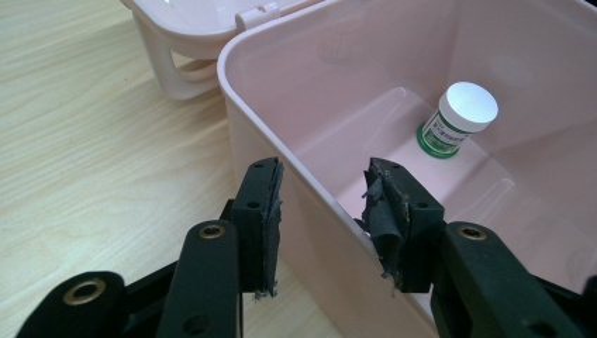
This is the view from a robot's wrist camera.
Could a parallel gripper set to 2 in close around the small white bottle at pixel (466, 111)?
yes
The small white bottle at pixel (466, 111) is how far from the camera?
About 22.5 cm.
